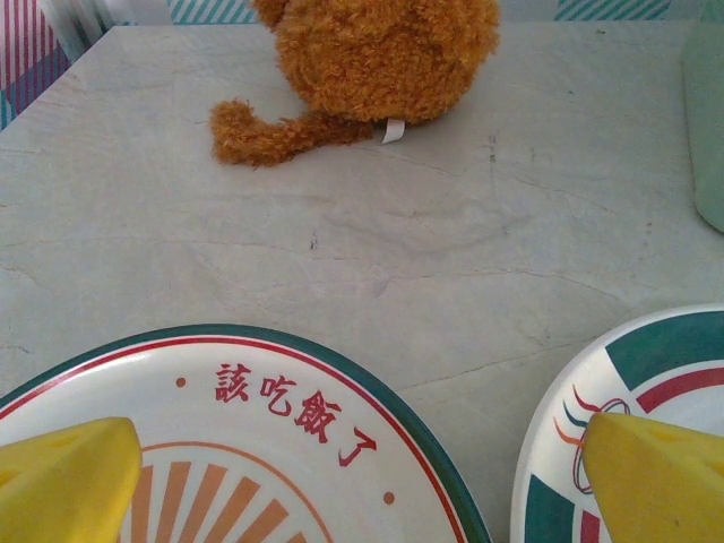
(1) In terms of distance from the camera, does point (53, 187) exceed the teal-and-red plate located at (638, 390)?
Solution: Yes
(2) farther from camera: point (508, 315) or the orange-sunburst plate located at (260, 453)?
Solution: Point (508, 315)
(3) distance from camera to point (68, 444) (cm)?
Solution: 7.8 cm
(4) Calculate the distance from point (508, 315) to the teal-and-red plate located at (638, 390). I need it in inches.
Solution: 2.0 in
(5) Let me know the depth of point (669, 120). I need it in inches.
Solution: 10.4 in
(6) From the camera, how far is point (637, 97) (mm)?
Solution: 282 mm
